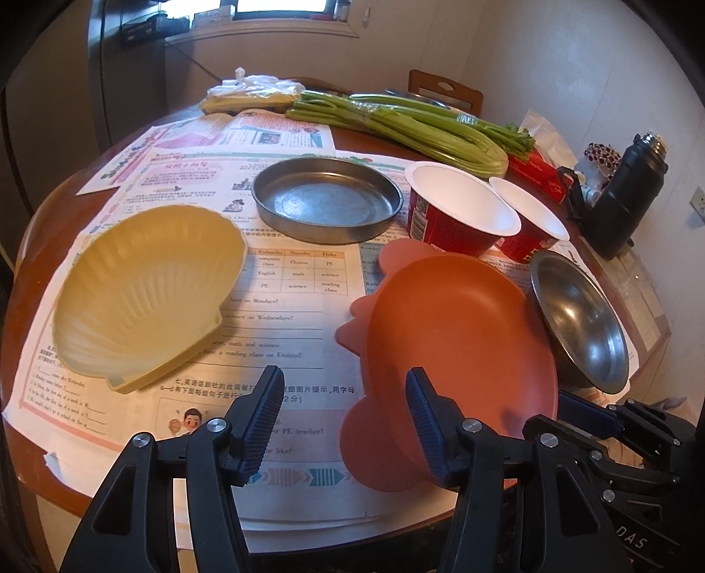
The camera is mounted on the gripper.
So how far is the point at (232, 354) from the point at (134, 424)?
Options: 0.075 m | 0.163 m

0.075 m

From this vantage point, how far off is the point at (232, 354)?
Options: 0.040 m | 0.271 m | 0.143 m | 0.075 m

0.143 m

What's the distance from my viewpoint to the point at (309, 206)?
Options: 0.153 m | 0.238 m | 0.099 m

0.238 m

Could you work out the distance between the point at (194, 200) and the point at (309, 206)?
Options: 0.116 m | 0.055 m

0.116 m

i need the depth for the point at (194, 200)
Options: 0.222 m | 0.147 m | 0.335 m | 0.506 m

0.222 m

